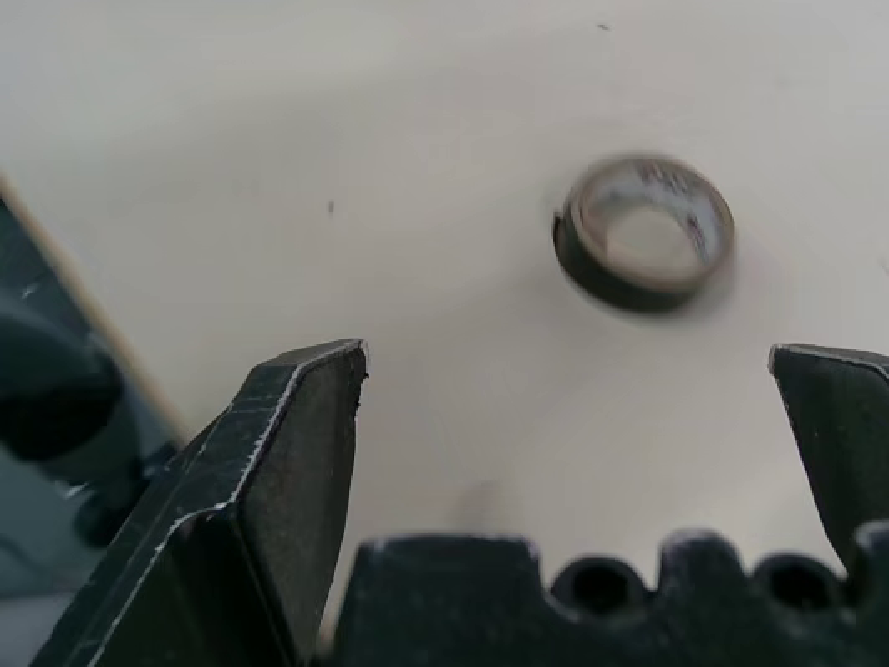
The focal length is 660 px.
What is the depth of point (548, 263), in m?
0.205
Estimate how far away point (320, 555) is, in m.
0.076
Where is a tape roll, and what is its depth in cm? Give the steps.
Location: (644, 233)
Endpoints: (582, 177), (702, 285)
Span in the image = √((702 − 582)² + (285 − 177)²) = 161 px
Physical span ≈ 5.1 cm
Depth = focal length × physical span / span in the image = 660 × 5.1 / 161 = 20.9 cm
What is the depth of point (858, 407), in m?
0.081
